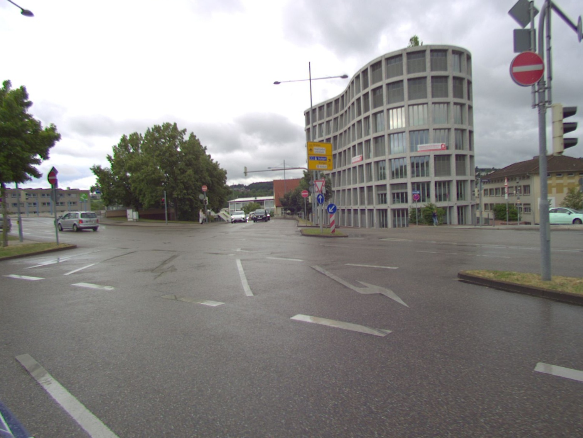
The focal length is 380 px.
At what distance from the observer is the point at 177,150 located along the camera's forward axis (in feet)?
167

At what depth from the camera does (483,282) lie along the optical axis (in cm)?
745

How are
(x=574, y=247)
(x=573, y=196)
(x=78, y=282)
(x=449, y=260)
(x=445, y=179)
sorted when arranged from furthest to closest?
(x=573, y=196) → (x=445, y=179) → (x=574, y=247) → (x=449, y=260) → (x=78, y=282)

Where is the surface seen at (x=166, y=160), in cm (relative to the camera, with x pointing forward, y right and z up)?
(4526, -1461, 660)

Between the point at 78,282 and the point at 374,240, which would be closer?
the point at 78,282

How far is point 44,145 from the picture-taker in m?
17.4

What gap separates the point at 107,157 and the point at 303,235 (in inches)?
1561

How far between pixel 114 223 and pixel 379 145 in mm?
38437

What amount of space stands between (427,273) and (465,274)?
104 centimetres

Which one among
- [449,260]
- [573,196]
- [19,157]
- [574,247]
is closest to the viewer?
[449,260]

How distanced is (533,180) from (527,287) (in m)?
74.1

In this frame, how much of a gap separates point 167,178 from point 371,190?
31.4m

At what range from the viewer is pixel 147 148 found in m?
45.1

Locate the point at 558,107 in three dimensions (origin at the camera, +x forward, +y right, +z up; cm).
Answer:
(664, 469, 190)

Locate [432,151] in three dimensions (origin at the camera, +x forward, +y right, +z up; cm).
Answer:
(5389, 1993, 919)

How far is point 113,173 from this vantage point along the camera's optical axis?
1997 inches

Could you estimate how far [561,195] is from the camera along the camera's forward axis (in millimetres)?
67965

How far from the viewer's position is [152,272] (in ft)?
33.6

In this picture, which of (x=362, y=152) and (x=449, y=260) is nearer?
(x=449, y=260)

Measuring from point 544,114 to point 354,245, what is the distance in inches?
397

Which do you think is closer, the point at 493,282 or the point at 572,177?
the point at 493,282

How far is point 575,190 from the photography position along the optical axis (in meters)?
67.8

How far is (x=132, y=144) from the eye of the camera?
5032 centimetres
